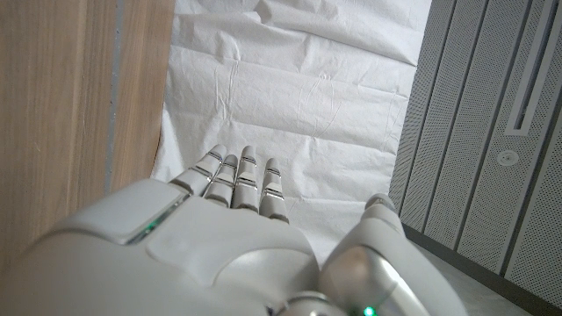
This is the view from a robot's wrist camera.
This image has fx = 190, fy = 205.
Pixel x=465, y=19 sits 120.2cm from the camera.
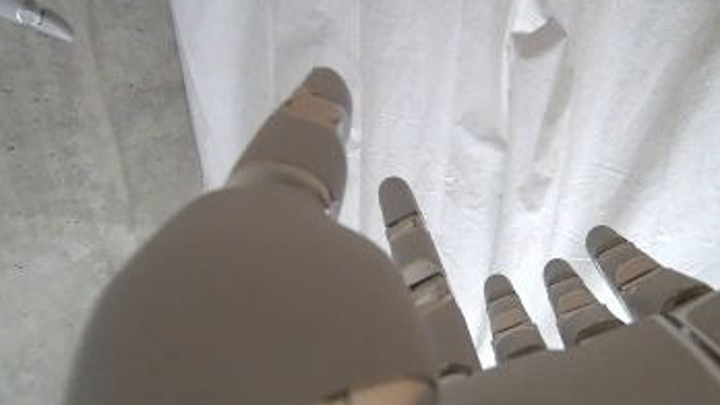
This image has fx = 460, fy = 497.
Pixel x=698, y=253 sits 61.0cm from the camera.
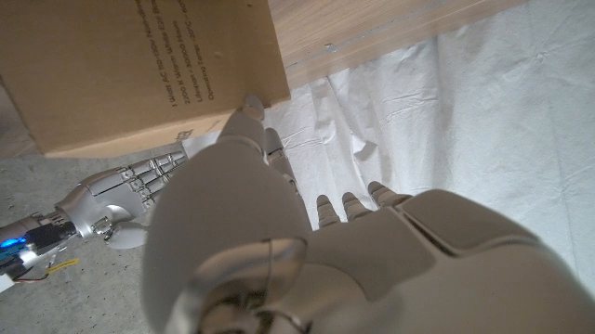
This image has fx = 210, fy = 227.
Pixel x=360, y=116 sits 71.2cm from the camera.
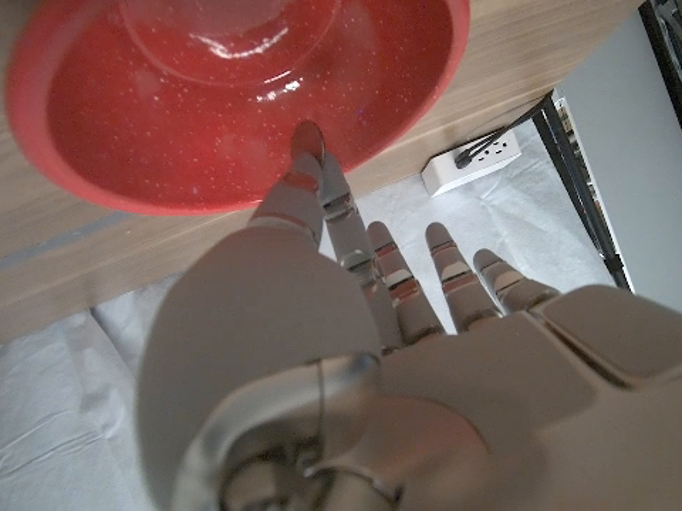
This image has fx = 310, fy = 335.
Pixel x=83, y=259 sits 34.1cm from the camera.
